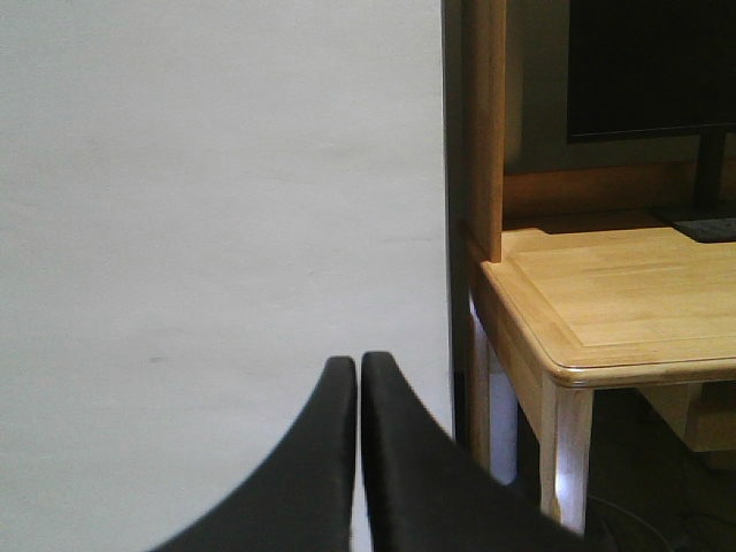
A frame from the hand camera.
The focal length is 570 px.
- Is the spot at 201,298 more distant from the camera than 20 inches? True or false?
- true
- Of the two, the spot at 329,105 and the spot at 324,441, which is closest to the camera?
- the spot at 324,441
- Checking: how far is the spot at 160,421 from my camera right now in inches?
- 37.0 inches
- If you measured straight from the spot at 201,298 to the spot at 267,361 with a ruler, what would you get in inches?
- 5.7 inches
- I want to know how far the spot at 160,421 is from the spot at 324,441. (Unit: inches)
- 37.2 inches
- Please tell me the depth of the spot at 267,361 as seen from the camera. (Unit: inches)
- 35.5 inches
- Report the depth value at the spot at 212,208. (Unit: inches)
- 32.4 inches
